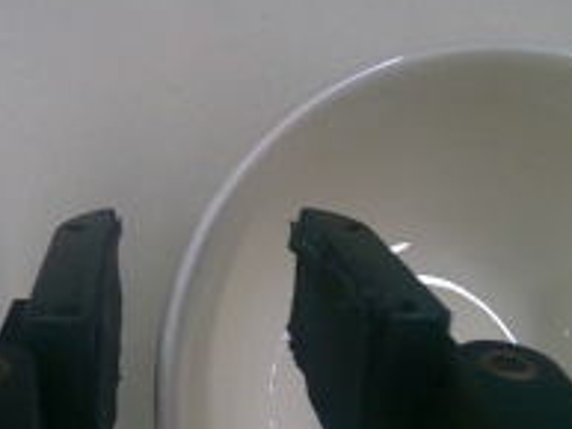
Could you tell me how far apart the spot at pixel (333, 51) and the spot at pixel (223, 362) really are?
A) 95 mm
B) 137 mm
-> A
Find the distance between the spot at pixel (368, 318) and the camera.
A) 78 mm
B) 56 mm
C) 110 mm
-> A
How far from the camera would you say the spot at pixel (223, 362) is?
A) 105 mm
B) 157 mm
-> B
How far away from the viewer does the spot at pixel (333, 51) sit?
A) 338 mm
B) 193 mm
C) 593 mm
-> B
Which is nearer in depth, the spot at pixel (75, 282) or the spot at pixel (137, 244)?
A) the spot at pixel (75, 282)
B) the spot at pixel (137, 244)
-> A
